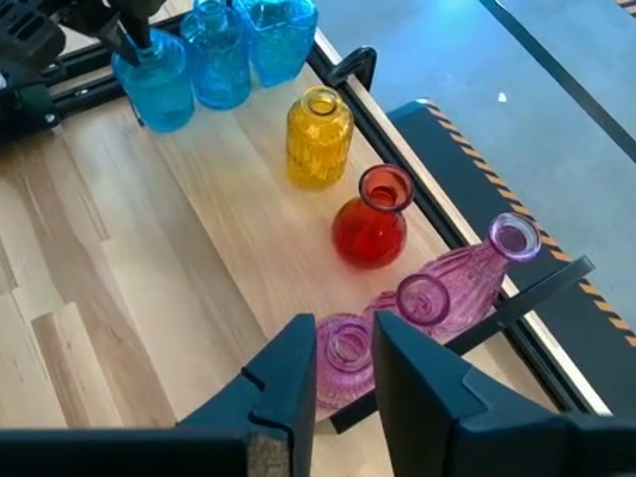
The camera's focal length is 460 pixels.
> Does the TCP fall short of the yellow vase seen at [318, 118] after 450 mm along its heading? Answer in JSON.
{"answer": false}
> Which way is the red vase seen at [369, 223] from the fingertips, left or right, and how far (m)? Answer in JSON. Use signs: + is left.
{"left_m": -0.044}
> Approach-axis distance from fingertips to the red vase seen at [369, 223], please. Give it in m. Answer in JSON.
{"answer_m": 0.271}
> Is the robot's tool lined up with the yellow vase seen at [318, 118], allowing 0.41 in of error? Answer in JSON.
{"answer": false}
